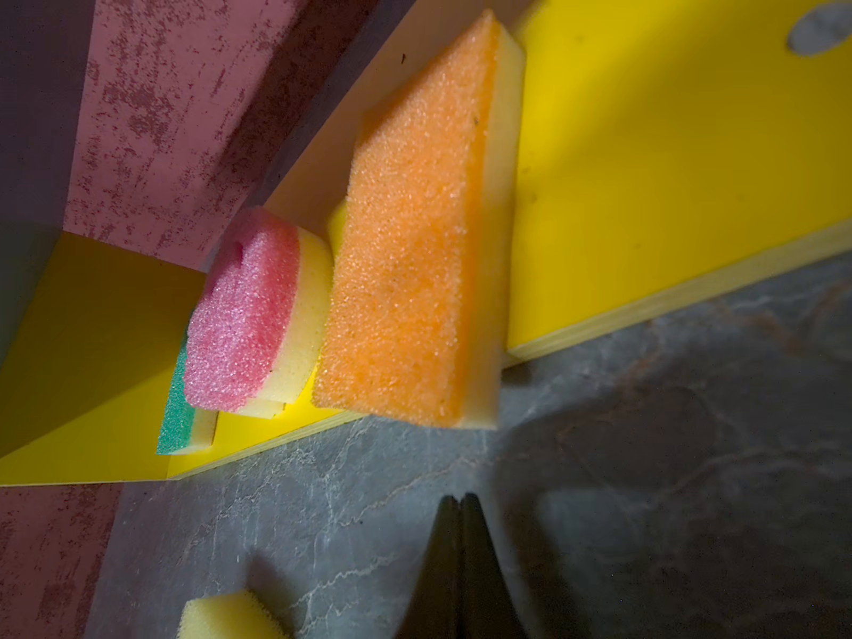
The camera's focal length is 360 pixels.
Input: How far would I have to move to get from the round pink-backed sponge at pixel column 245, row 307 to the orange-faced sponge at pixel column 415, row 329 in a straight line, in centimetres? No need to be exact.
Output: They're about 10 cm apart.
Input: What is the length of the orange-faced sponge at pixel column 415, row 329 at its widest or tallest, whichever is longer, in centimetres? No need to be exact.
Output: Looks like 11 cm.
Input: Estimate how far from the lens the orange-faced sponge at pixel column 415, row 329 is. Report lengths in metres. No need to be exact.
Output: That's 0.10 m.
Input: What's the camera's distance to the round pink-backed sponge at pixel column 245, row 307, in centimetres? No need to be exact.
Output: Somewhere near 16 cm.
